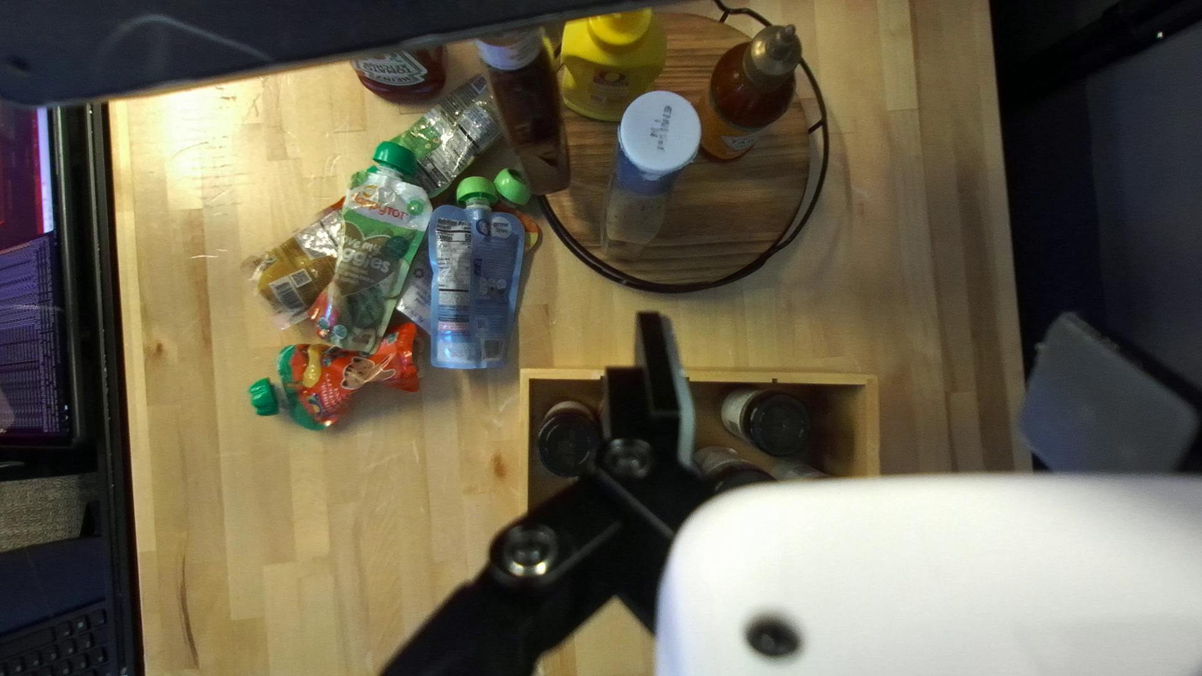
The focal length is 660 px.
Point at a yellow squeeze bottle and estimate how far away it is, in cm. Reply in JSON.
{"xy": [615, 43], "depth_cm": 40.5}
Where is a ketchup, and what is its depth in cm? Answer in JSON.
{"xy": [402, 76], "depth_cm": 50.8}
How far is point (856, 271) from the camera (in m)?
0.57
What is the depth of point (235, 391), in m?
0.55
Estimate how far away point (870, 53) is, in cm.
57.4
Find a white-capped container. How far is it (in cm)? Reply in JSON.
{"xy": [661, 122], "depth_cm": 33.4}
